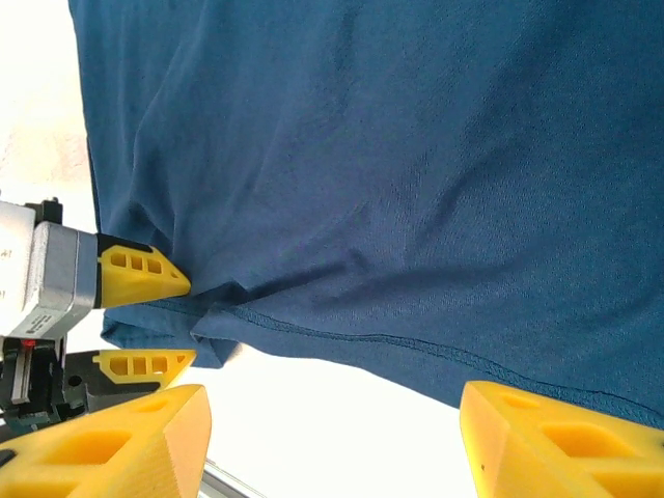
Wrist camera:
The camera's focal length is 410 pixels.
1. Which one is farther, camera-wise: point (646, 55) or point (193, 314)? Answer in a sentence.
Point (193, 314) is more distant.
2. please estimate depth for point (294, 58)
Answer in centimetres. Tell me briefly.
Estimated at 22.2 cm.
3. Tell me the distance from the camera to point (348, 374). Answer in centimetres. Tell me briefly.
22.3 cm, roughly.
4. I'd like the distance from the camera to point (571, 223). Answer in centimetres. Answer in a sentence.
That's 15.4 cm.
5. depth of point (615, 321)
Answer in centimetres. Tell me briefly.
14.8 cm.
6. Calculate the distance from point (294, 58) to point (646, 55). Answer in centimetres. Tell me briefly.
About 15.7 cm apart.
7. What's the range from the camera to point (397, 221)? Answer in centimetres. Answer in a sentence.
The camera is 19.7 cm from point (397, 221).
